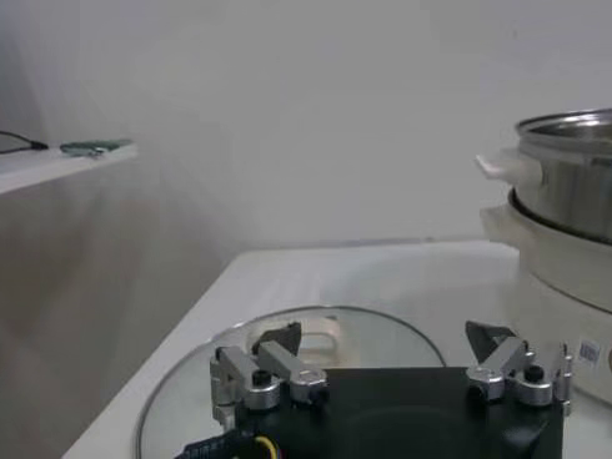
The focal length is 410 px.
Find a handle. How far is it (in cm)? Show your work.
Pixel: (511, 166)
Edges: (480, 167), (541, 167)
Apparent span = 541 - 480 = 61 px
Physical span ≈ 4.9 cm
Distance = focal length × physical span / apparent span = 410 × 4.9 / 61 = 32.9 cm
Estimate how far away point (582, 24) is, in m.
0.59
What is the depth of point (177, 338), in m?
0.49
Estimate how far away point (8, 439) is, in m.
0.96
